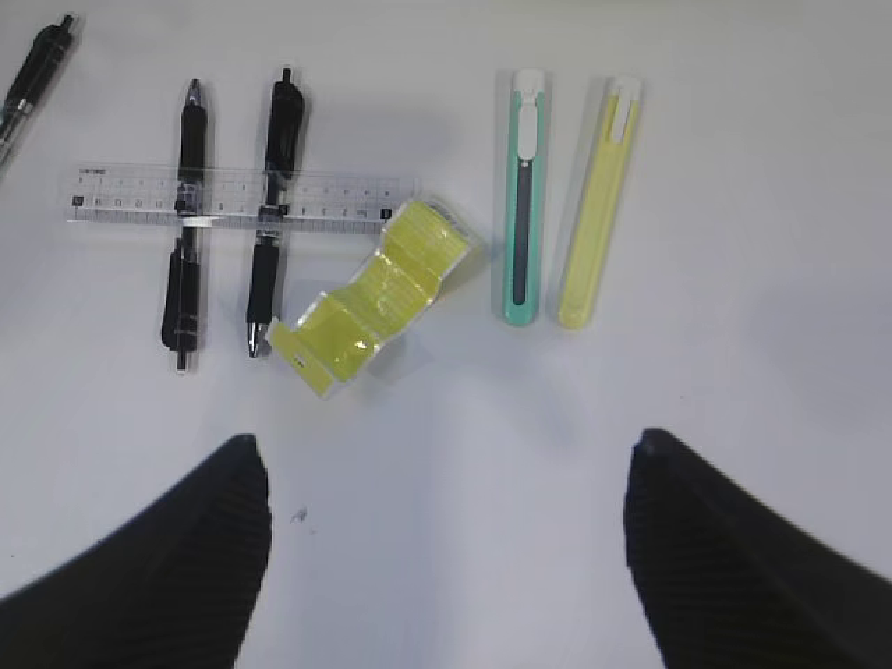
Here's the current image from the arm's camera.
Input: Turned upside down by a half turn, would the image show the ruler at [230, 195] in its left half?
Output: no
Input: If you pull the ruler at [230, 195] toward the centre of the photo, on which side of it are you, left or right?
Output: right
